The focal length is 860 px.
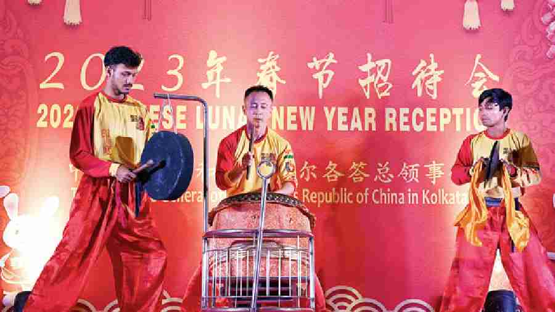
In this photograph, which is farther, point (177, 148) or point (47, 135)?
point (47, 135)

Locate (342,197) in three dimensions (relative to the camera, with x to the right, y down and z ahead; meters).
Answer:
(0.52, 0.33, 6.93)

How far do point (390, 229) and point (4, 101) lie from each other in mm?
3248

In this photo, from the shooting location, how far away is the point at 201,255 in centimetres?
674

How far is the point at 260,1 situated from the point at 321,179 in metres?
1.56

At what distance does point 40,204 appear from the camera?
6.74m

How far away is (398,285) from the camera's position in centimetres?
683

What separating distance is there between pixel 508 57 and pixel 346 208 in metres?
1.85

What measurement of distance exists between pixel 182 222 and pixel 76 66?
4.97 feet

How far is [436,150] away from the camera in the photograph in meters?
7.03

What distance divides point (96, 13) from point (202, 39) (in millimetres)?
885

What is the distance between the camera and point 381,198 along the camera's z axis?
273 inches

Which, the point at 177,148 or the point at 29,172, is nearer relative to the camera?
the point at 177,148

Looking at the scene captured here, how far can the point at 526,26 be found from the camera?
7.17m

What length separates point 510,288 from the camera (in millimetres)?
6852

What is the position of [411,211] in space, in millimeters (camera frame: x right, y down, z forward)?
(1083, 446, 6941)

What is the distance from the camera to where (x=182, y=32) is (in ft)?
23.0

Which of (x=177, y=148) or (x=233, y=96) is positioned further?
(x=233, y=96)

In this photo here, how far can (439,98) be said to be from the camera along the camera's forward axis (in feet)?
23.2

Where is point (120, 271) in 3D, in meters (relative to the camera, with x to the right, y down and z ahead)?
(-1.11, 0.82, 6.10)

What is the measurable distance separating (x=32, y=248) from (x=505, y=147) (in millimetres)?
3710
